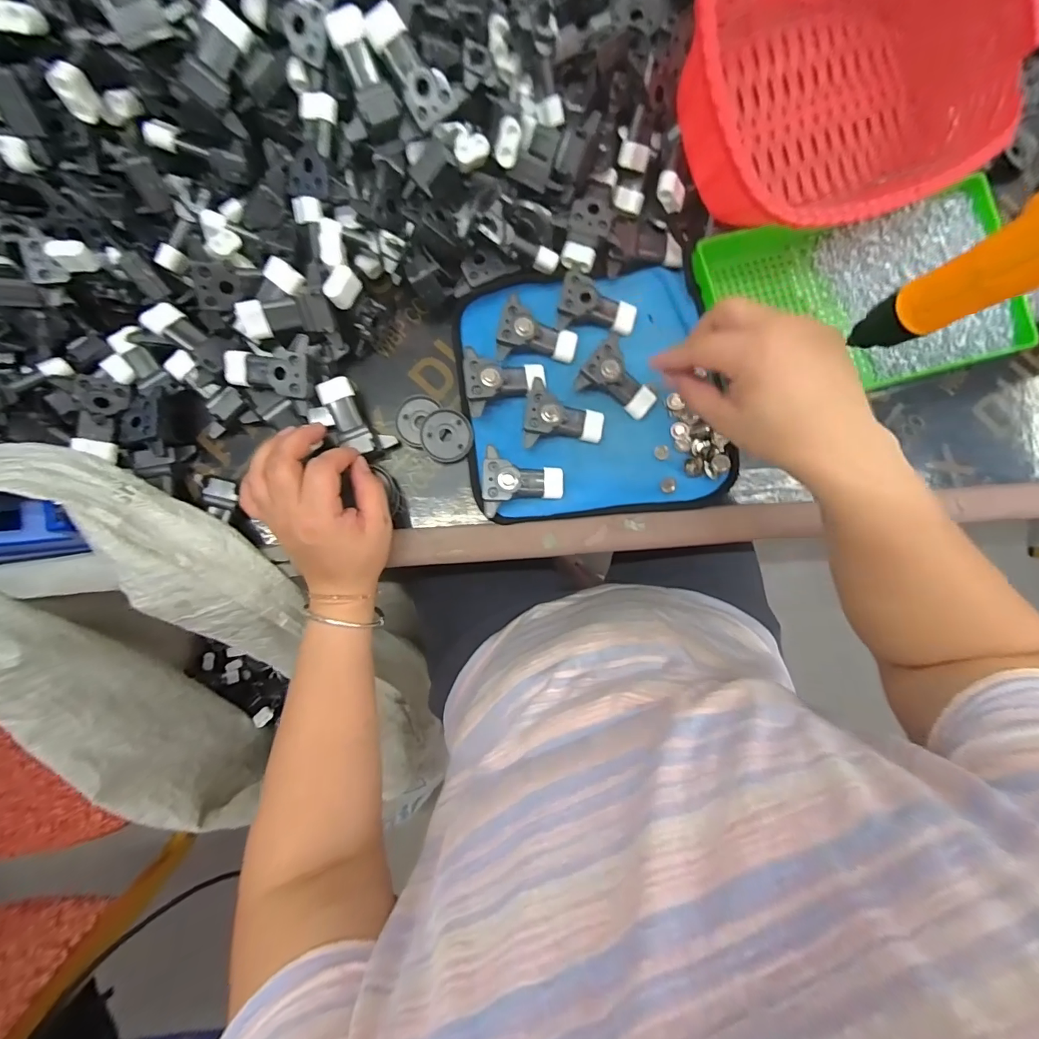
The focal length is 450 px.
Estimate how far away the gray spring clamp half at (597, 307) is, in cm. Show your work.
Edge pixels: (558, 302), (637, 314)
True size ≈ 6.5 cm
Apparent size = sqrt((637 - 558)^2 + (314 - 302)^2) = 80 px
Distance = focal length * true size / apparent size = 450 * 6.5 / 80 = 36.6 cm
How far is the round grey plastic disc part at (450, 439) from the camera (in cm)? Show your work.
Edge pixels: (446, 409), (446, 464)
True size ≈ 4.6 cm
Apparent size = 464 - 409 = 55 px
Distance = focal length * true size / apparent size = 450 * 4.6 / 55 = 37.6 cm
